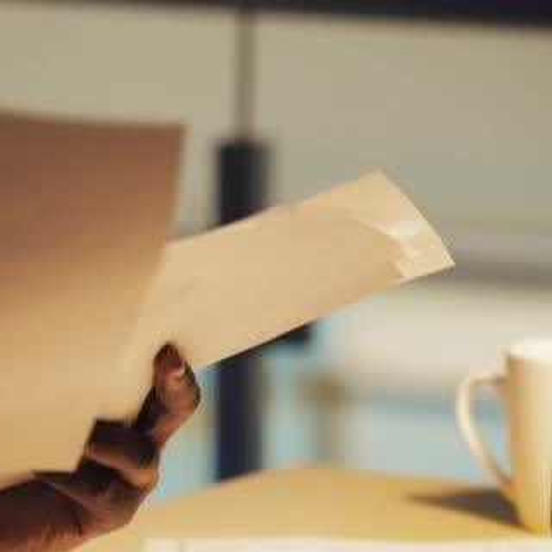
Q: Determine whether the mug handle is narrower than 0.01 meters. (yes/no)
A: No
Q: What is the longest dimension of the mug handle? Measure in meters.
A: 0.065
